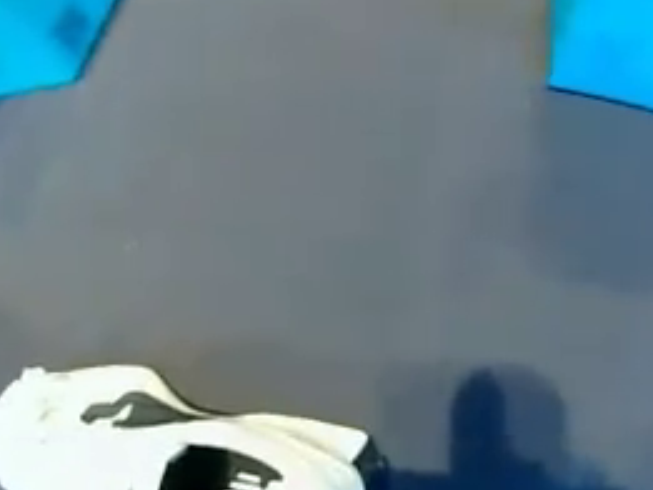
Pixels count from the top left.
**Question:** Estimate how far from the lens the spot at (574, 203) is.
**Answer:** About 32.1 cm.

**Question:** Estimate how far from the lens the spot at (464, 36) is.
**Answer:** About 37.6 cm.

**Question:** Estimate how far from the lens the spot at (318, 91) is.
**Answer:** About 38.4 cm.

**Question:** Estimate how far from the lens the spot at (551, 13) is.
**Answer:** About 36.6 cm.

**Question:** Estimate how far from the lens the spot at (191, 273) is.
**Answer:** About 36.2 cm.

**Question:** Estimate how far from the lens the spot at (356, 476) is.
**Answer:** About 24.8 cm.

